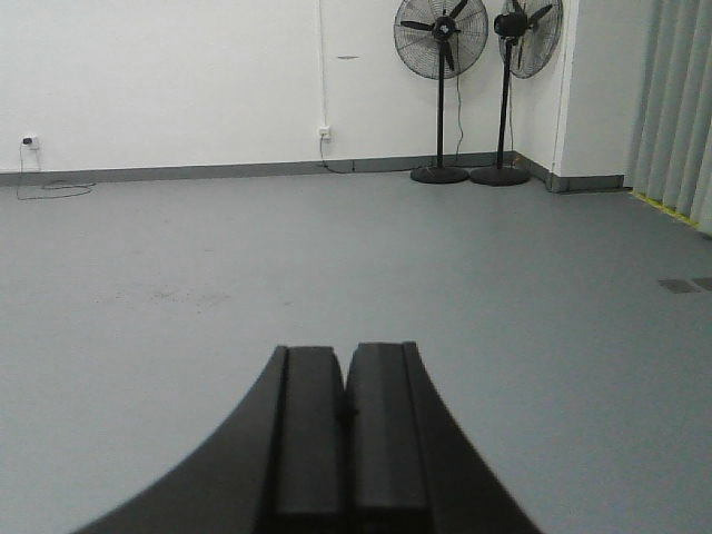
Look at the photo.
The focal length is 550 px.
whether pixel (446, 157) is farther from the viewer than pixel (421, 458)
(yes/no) yes
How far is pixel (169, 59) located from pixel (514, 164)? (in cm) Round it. 245 cm
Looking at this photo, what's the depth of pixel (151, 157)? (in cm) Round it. 386 cm
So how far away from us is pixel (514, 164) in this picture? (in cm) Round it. 390 cm
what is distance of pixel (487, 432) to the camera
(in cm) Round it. 142 cm
